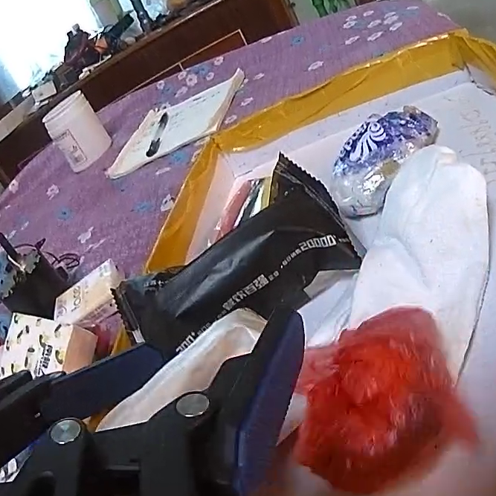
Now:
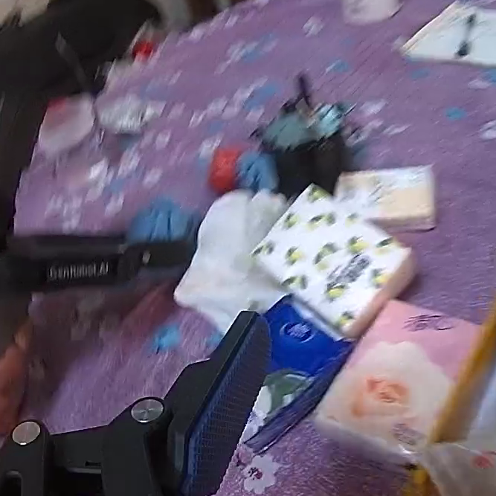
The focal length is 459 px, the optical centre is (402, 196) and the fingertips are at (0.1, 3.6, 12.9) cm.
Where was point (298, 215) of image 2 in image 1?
[11, 338]
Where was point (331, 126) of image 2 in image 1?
[32, 261]
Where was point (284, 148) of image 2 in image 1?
[6, 296]
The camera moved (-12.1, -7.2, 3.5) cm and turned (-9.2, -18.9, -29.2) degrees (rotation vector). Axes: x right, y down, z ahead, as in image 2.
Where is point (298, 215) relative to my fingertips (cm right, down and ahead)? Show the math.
Match in image 1: (11, 338)
Lens distortion: too large to triangulate
Depth ≈ 24.4 cm
Right of the camera = (x - centre x) · depth / focal length = (298 - 402) · 24.4 / 459 = -5.5 cm
Down from the camera = (y - centre y) · depth / focal length = (215 - 196) · 24.4 / 459 = 1.0 cm
Offset = (right, down, depth) - fingertips = (-5.5, 1.0, 24.4) - (0.1, 3.6, 12.9) = (-5.6, -2.6, 11.5) cm
Would the fingertips close on that exact spot? no
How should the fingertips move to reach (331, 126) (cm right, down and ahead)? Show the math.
Match in image 1: (32, 261)
Lens distortion: too large to triangulate
Depth ≈ 31.1 cm
Right of the camera = (x - centre x) · depth / focal length = (331 - 402) · 31.1 / 459 = -4.8 cm
Down from the camera = (y - centre y) · depth / focal length = (126 - 196) · 31.1 / 459 = -4.7 cm
Offset = (right, down, depth) - fingertips = (-4.8, -4.7, 31.1) - (0.1, 3.6, 12.9) = (-4.9, -8.3, 18.2) cm
Would the fingertips close on that exact spot? no
